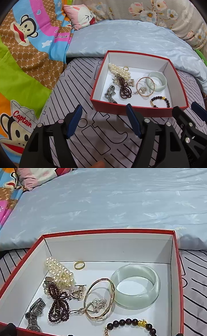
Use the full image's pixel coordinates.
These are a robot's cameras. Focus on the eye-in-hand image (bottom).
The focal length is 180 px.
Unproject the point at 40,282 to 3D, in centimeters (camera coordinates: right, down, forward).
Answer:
(-11.5, 5.0, 30.6)

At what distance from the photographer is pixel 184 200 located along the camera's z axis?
16.82 inches

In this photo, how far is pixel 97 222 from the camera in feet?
1.220

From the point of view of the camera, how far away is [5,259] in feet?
1.339

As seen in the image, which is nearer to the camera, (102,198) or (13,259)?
(13,259)

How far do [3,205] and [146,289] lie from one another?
55.8 centimetres

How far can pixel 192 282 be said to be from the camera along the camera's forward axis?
24.5 cm

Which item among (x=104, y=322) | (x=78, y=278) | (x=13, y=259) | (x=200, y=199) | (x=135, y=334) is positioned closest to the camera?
(x=135, y=334)

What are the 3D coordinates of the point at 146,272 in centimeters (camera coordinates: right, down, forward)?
(6.4, 3.1, 26.4)

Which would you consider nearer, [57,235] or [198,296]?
[198,296]

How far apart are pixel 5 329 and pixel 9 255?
0.327 meters

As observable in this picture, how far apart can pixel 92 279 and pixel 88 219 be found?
0.519 feet

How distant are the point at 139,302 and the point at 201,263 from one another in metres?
0.143

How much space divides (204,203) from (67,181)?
1.880 feet

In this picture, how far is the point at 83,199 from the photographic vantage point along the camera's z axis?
0.506 meters

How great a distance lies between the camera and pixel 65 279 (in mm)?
269

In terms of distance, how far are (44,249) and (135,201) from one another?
9.88 inches

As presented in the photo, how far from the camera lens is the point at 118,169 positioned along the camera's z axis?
81.2 centimetres

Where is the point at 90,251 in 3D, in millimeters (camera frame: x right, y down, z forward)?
(-22, -2, 315)

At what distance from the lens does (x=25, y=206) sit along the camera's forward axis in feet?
1.935

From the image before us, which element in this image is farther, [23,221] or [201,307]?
[23,221]

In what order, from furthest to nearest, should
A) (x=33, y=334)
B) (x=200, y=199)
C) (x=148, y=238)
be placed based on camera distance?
(x=200, y=199) > (x=148, y=238) > (x=33, y=334)

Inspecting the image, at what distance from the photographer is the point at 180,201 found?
0.418 meters
